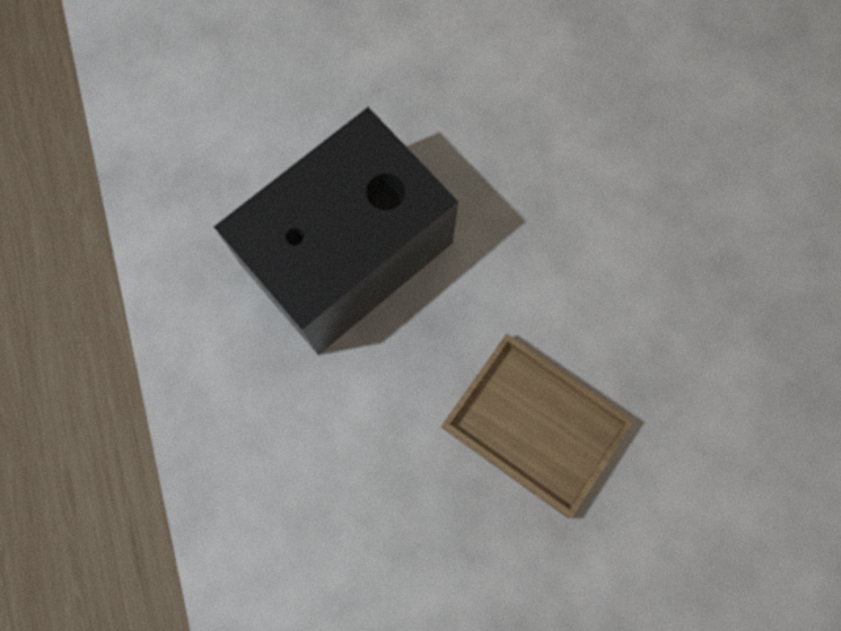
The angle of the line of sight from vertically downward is 14 degrees.
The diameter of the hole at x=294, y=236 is 1.2 centimeters.
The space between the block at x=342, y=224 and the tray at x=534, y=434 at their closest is 7.8 centimeters.
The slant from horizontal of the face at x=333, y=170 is 0 degrees.
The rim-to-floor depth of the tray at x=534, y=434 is 1.1 centimeters.
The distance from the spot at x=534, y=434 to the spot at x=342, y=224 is 19.5 centimeters.
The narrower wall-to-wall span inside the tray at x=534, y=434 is 7.1 centimeters.
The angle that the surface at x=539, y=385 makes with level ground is 0 degrees.
